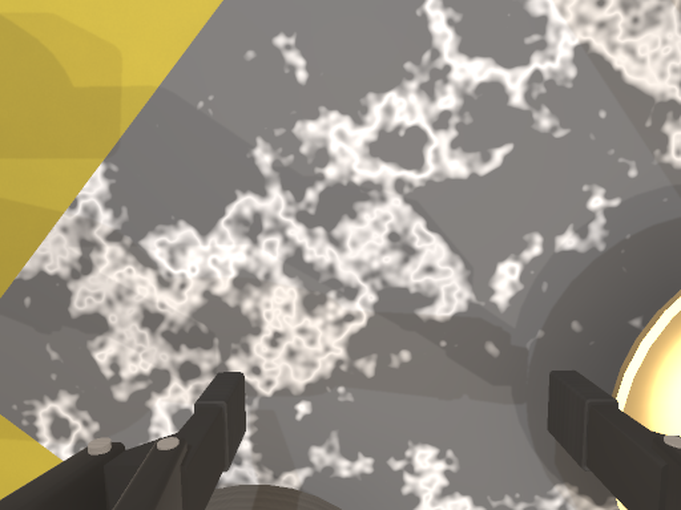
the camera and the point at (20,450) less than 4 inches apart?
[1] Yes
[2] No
[2] No
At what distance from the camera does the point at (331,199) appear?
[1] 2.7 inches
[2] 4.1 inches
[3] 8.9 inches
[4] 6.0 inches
[4] 6.0 inches
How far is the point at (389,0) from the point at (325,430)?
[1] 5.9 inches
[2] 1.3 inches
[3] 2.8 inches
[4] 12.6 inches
[1] 5.9 inches
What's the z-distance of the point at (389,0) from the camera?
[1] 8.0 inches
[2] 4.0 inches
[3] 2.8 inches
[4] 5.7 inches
[4] 5.7 inches
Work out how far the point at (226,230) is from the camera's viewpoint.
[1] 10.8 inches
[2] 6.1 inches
[2] 6.1 inches
